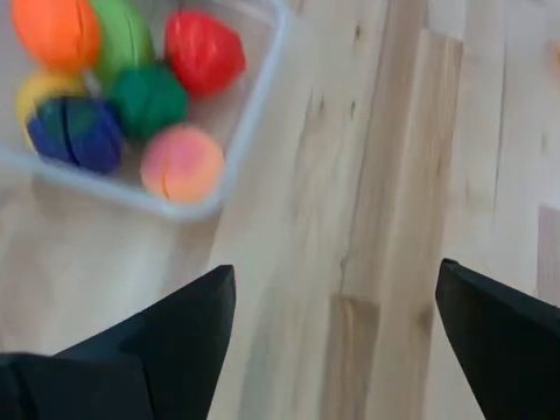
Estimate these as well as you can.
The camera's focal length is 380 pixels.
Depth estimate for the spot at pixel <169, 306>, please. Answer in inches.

3.1

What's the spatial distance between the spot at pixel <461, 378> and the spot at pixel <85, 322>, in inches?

10.6

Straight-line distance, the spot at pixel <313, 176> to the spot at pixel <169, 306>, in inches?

9.1

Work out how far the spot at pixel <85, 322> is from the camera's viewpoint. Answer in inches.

9.9

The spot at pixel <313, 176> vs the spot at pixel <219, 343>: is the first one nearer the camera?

No

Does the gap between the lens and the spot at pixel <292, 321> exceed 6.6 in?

Yes

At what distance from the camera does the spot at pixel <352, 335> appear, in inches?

10.7

